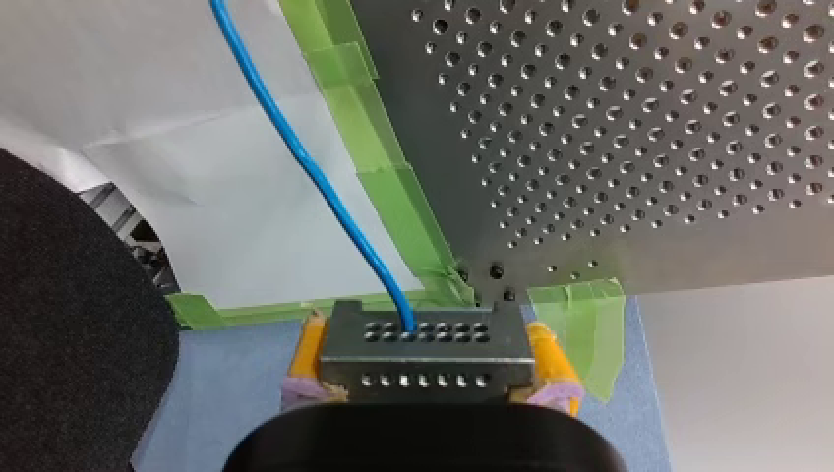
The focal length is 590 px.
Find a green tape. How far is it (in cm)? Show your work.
Position in the image: (581, 309)
Edge pixels: (575, 283), (587, 389)
Apparent size = √((587 - 575)² + (389 - 283)²) = 107 px
Actual size ≈ 8.0 cm
Distance = focal length · actual size / apparent size = 590 · 8.0 / 107 = 44.1 cm
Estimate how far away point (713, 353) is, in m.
0.545
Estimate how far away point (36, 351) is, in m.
0.486
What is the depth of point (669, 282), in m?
0.433
